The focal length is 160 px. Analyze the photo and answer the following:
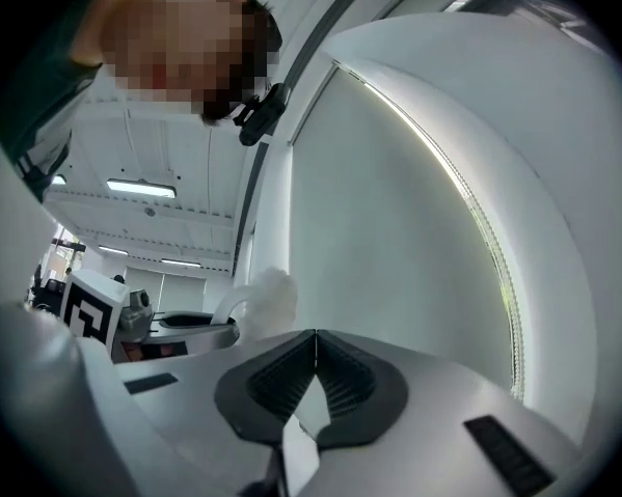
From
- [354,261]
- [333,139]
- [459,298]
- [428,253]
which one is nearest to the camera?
[459,298]

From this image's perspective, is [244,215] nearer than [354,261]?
No

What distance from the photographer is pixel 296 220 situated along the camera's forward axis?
82.0 centimetres

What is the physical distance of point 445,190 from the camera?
20.9 centimetres

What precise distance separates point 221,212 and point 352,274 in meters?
2.825

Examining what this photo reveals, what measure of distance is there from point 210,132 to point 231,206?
1294mm

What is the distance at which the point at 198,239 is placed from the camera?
326.0cm

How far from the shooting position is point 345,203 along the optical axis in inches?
18.40

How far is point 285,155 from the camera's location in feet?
3.814

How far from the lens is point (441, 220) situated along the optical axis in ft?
0.704

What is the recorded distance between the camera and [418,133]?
0.248m

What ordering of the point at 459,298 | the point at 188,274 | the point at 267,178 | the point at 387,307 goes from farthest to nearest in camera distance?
the point at 188,274 → the point at 267,178 → the point at 387,307 → the point at 459,298

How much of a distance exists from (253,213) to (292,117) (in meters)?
1.446

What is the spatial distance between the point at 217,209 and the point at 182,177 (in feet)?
2.592

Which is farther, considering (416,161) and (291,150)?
(291,150)

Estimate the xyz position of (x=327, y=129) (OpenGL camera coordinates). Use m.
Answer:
(0.078, 0.604, -0.679)

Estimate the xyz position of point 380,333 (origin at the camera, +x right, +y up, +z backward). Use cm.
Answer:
(14.5, -18.0, -28.9)

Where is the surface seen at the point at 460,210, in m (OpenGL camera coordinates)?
(0.236, 0.062, -0.185)

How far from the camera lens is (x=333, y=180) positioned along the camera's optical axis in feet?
1.799

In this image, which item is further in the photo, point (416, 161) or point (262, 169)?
point (262, 169)

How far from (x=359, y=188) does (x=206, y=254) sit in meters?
4.563

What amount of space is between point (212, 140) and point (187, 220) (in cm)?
162.2

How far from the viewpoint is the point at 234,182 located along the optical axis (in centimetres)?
198.3
